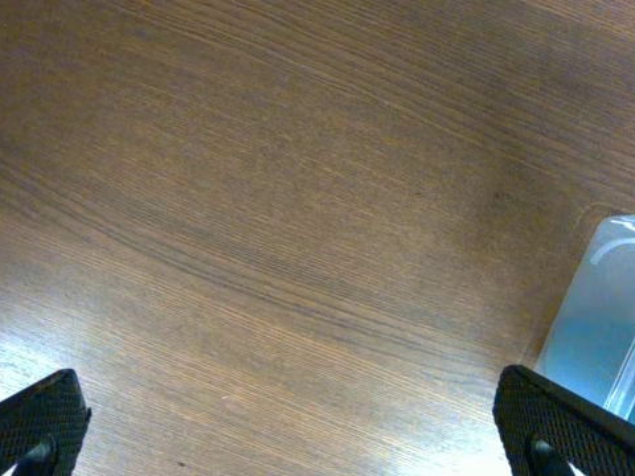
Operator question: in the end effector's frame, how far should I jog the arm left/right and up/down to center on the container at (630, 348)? Shift 168 millimeters to the right and 70 millimeters down.
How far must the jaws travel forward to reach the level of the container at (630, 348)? Looks like 95 millimeters.
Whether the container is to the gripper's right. Yes
